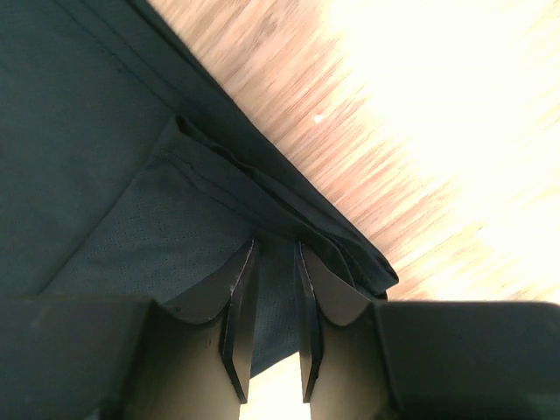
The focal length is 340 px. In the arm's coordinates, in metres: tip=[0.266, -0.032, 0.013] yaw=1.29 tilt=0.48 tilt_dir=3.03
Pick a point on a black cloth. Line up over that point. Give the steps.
Black cloth: at (138, 177)
Spot straight below the gripper: (275, 246)
Gap right in the picture ≈ -0.058 m
Gap up in the picture ≈ 0.031 m
Picture right, in the arm's axes = (cos(yaw), sin(yaw)) = (cos(1.29), sin(1.29)) = (0.277, 0.961)
Picture up, in the arm's axes = (-sin(yaw), cos(yaw)) = (-0.961, 0.277)
Move = gap right × picture right + gap up × picture up = -0.058 × (0.277, 0.961) + 0.031 × (-0.961, 0.277) = (-0.046, -0.047) m
Target = tip + move = (0.266, -0.032) + (-0.046, -0.047) = (0.220, -0.079) m
Distance to move = √((-0.046)² + (-0.047)²) = 0.066 m
Already lined up (within 0.02 m)? 0.066 ≥ 0.02, so no
